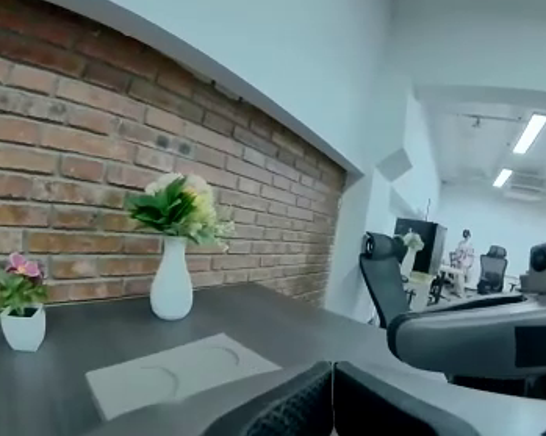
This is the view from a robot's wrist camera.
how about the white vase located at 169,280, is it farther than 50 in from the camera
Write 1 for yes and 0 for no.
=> 0
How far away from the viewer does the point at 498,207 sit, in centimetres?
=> 352.9 cm
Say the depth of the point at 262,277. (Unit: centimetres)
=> 103.5 cm
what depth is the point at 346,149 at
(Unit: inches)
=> 48.2 in
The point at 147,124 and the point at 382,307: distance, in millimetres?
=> 1248 mm
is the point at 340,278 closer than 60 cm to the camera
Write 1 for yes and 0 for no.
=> 0
